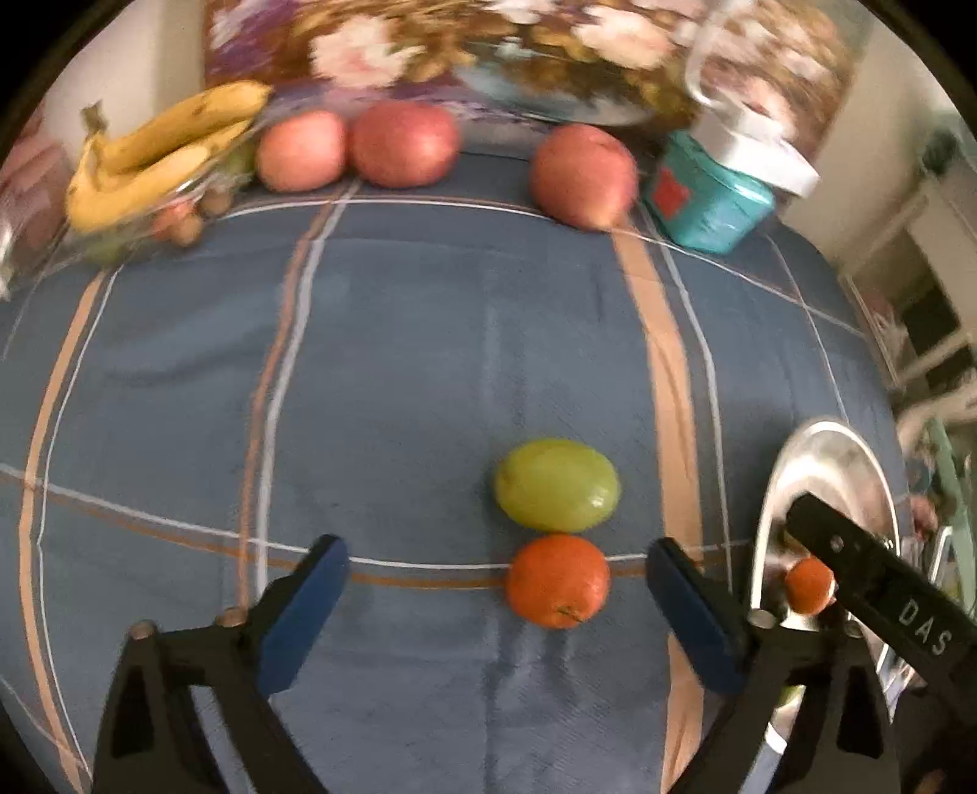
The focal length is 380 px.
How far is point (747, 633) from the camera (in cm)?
5.9
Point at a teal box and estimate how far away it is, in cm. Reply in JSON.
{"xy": [707, 205], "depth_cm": 21.4}
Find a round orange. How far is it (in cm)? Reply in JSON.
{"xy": [557, 582], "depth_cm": 12.5}
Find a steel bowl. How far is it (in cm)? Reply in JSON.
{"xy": [816, 469], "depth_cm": 20.0}
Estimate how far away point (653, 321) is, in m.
0.209
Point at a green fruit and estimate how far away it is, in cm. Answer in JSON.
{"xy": [551, 484], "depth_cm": 13.7}
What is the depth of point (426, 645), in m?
0.136
